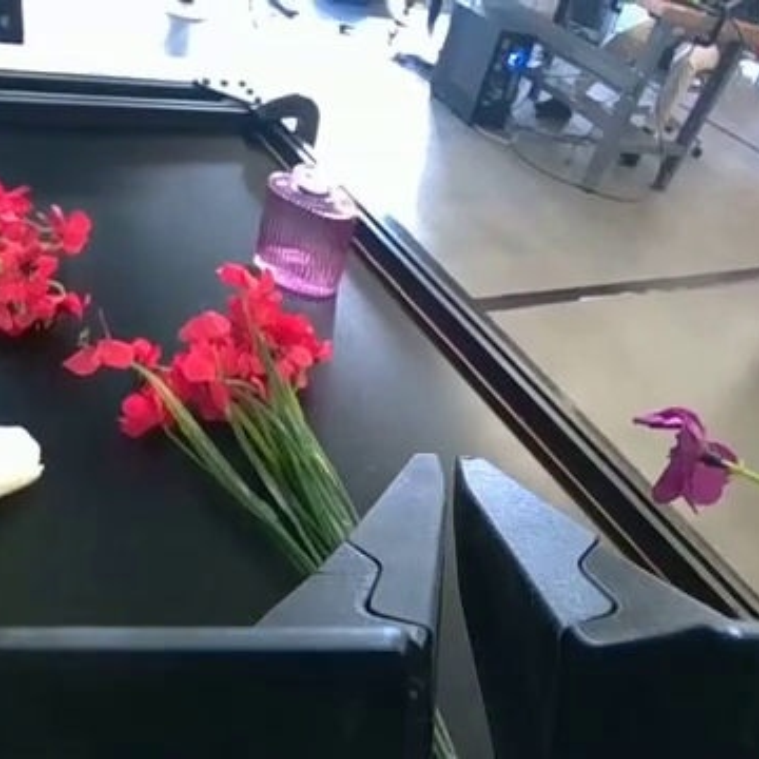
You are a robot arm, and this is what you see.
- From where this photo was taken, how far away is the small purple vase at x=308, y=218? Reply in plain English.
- The small purple vase at x=308, y=218 lies at roughly 18.2 in from the camera.
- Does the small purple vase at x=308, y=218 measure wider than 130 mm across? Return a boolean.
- false
